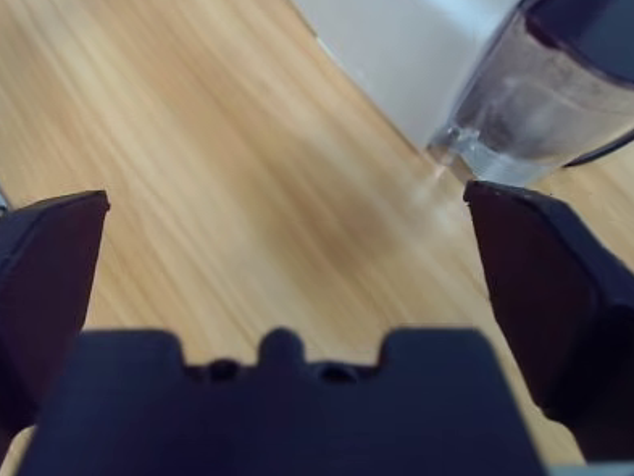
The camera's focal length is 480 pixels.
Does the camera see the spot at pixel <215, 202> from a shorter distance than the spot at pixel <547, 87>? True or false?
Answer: False
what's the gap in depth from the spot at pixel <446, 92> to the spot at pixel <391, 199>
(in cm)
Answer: By about 8.1 centimetres.
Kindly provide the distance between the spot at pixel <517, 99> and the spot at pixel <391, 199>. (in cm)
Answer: Approximately 12.9 centimetres.
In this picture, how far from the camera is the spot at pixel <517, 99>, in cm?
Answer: 23.9 centimetres, roughly.
